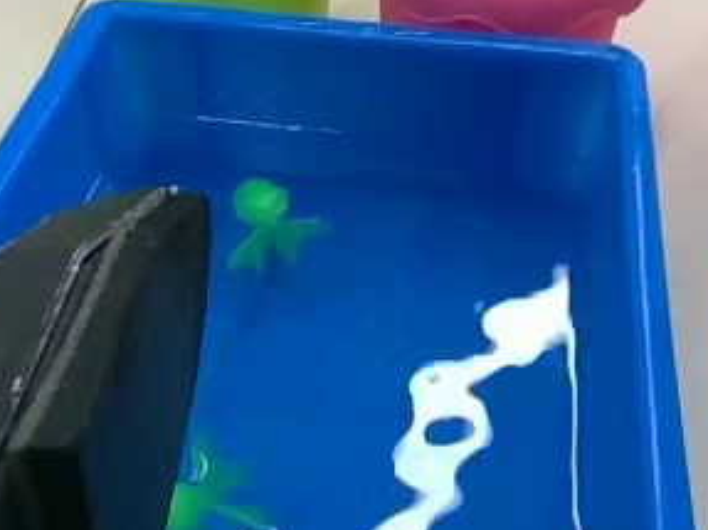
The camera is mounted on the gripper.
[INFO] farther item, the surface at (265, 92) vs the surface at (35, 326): the surface at (265, 92)
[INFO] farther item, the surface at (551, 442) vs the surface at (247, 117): the surface at (247, 117)
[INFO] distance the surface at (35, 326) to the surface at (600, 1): 31.1 cm
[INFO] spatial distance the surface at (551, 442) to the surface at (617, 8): 16.4 cm
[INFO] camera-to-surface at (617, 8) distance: 34.9 cm
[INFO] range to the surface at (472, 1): 34.6 cm
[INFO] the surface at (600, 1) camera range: 34.0 cm
